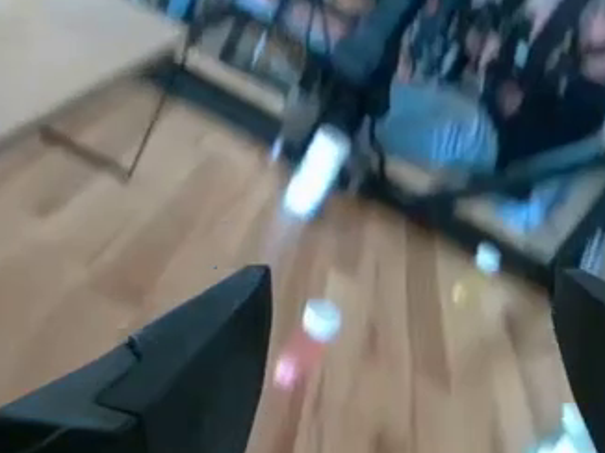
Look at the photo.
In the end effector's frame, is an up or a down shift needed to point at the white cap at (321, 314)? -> Down.
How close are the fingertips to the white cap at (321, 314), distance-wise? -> 12.4 inches.
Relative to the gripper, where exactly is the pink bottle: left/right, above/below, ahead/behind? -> Left by 2.6 inches / down by 8.7 inches / forward by 11.3 inches.
